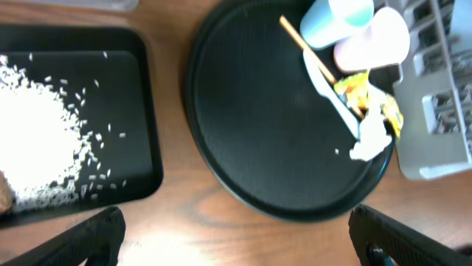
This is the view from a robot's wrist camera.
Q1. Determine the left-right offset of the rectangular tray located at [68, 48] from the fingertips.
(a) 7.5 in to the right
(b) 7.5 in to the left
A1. b

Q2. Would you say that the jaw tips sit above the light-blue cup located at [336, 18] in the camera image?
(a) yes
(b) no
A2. b

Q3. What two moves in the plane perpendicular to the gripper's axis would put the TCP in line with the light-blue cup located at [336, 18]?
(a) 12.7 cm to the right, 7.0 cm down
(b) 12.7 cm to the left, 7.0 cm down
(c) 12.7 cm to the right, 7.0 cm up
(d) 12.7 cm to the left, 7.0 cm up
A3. c

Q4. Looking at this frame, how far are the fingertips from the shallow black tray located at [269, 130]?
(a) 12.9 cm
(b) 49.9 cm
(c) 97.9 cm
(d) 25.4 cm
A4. d

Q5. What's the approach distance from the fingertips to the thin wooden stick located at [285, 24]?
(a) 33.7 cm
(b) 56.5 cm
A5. a

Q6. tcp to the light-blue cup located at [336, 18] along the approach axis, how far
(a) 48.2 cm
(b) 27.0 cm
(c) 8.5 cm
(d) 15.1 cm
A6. b

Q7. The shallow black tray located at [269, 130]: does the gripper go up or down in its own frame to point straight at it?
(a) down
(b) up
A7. a

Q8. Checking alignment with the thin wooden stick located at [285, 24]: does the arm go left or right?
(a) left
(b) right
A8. b

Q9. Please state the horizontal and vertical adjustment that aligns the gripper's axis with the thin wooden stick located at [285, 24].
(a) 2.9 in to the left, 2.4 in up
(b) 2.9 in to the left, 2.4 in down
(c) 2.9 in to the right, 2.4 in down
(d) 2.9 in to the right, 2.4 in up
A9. d

